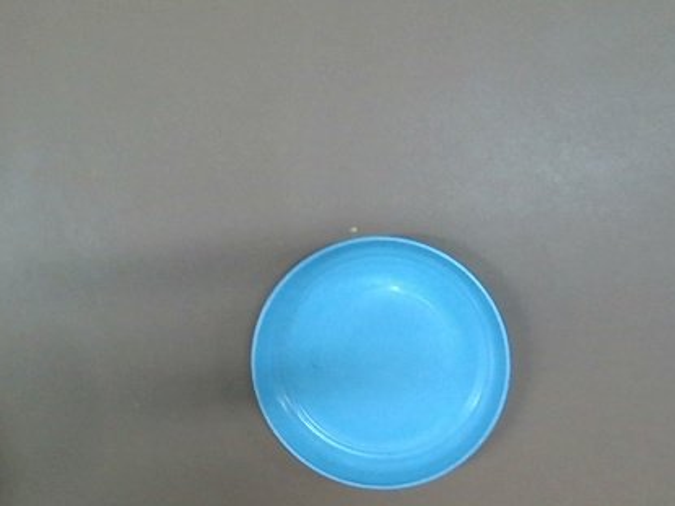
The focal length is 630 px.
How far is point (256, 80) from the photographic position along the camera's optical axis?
500 mm

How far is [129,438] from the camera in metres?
0.535

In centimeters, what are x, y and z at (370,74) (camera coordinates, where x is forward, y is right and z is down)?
(48.7, 2.6, -13.5)

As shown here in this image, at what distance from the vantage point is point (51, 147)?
0.528 metres

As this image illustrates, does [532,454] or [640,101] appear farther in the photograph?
[532,454]

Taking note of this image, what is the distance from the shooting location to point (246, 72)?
0.501 m

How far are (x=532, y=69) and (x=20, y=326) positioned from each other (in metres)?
0.457

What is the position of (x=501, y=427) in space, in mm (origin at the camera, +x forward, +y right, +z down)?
(490, 133, 141)

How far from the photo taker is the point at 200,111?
0.509 metres

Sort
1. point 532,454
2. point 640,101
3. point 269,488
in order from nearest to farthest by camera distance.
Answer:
1. point 640,101
2. point 532,454
3. point 269,488

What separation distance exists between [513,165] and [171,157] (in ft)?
0.870

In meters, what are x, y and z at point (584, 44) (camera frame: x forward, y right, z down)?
(0.461, 0.184, -0.155)

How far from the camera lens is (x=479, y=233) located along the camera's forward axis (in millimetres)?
483

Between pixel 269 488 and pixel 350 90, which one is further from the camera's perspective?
pixel 269 488

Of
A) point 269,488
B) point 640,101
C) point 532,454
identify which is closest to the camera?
point 640,101

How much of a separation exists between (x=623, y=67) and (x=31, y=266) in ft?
1.603

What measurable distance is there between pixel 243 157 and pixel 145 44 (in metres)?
0.112

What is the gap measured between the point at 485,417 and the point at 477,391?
21 mm

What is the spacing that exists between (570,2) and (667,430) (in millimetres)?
340

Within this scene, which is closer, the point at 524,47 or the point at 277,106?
the point at 524,47

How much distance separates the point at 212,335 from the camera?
520 mm

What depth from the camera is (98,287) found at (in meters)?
0.530

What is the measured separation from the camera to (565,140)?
468mm
